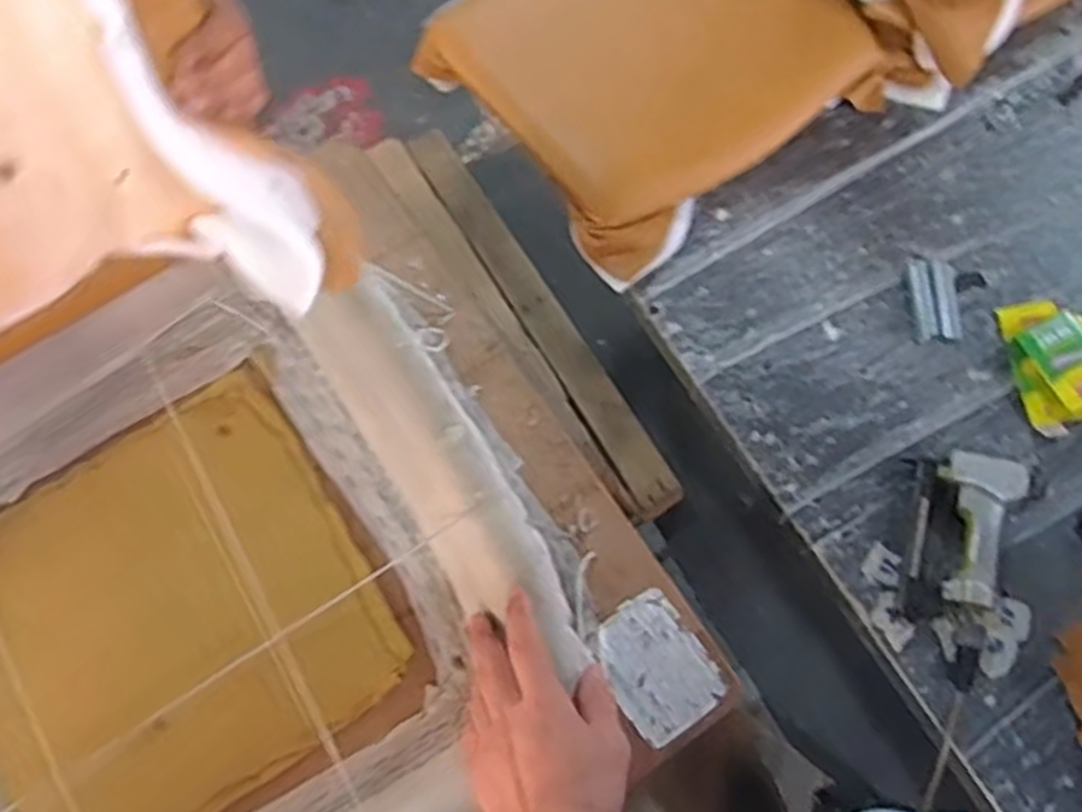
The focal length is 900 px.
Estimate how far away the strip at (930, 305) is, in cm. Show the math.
Edges: (930, 258), (940, 339)
Actual span ≈ 10.0 cm
Span in pixels = √((940 − 930)² + (339 − 258)²) = 82 px
Depth = focal length × actual span / span in pixels = 900 × 10.0 / 82 = 109.8 cm
